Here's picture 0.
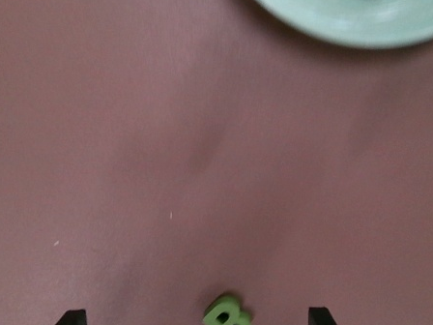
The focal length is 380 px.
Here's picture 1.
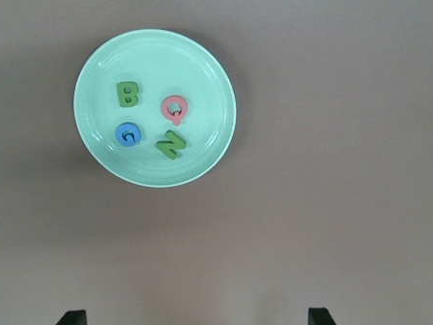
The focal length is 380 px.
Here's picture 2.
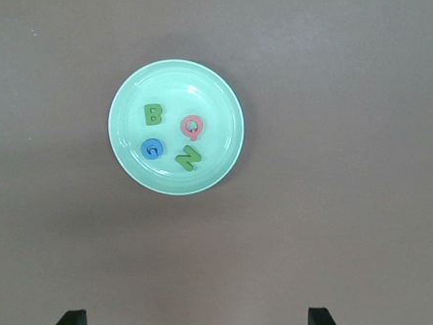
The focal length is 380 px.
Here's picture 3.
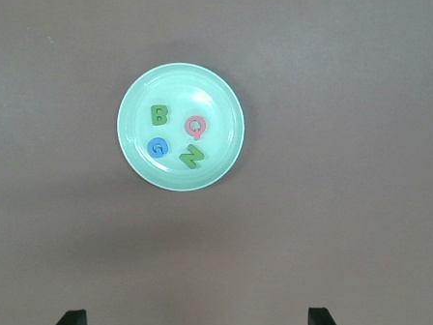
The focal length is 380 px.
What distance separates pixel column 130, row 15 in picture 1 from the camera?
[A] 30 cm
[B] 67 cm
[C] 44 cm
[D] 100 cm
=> C
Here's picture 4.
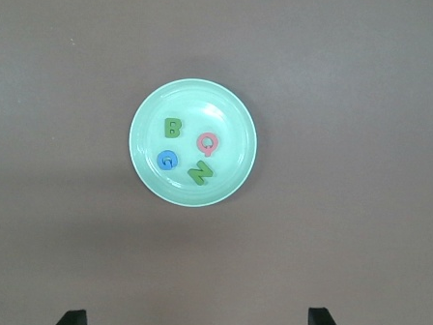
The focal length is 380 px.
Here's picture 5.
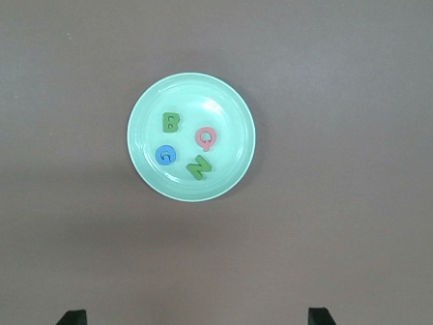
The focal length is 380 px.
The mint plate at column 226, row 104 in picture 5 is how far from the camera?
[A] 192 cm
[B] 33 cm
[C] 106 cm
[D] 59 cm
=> D
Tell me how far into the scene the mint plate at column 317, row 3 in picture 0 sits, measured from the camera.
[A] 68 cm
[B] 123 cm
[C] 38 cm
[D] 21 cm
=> D
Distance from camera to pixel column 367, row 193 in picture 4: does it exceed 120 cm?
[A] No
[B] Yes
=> A
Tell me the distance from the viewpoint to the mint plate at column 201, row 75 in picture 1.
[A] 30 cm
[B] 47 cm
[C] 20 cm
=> B
